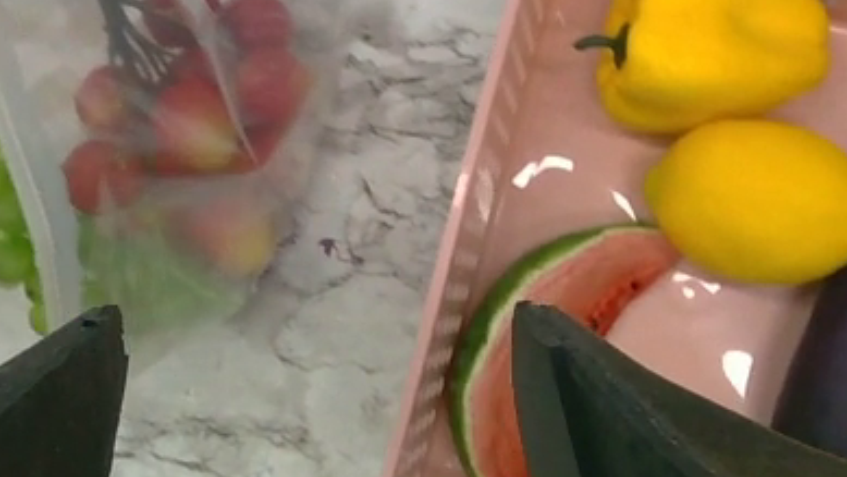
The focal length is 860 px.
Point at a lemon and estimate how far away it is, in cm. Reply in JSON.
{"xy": [756, 199], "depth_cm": 33.4}
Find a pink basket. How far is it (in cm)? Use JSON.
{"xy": [549, 170], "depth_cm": 40.9}
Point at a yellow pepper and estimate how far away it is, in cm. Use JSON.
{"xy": [713, 35], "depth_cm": 33.7}
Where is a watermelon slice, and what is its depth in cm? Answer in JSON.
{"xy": [588, 273], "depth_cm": 37.7}
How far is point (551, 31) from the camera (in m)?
0.415
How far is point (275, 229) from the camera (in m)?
0.422
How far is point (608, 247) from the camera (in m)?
0.378
